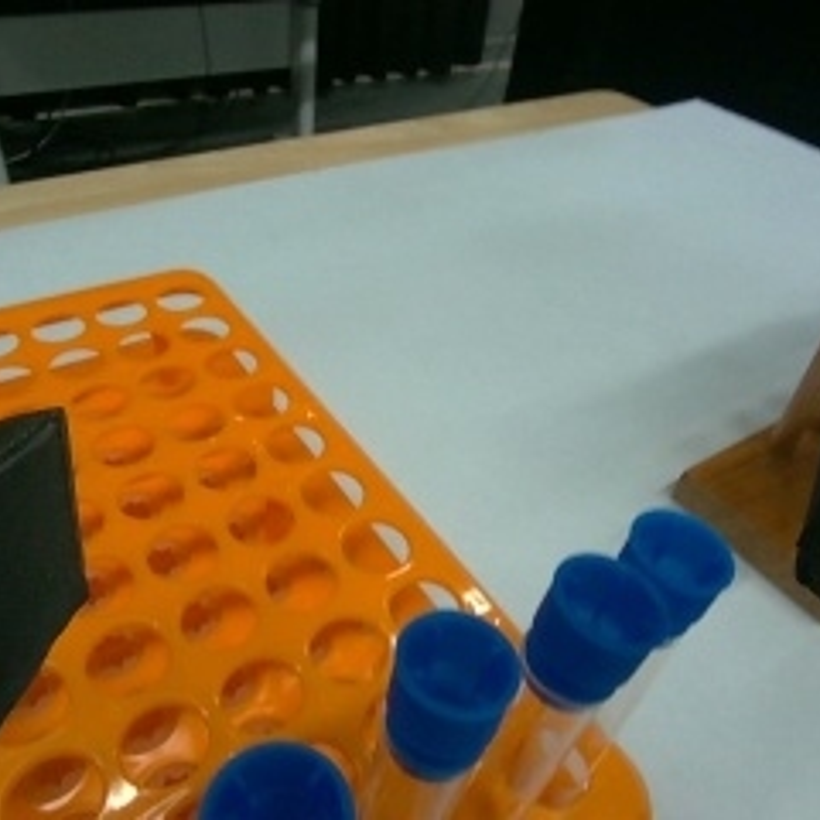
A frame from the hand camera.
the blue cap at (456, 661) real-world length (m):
0.022
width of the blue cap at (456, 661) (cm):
1.4
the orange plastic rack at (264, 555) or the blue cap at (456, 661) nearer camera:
blue cap
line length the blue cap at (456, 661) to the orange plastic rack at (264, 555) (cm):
10.4
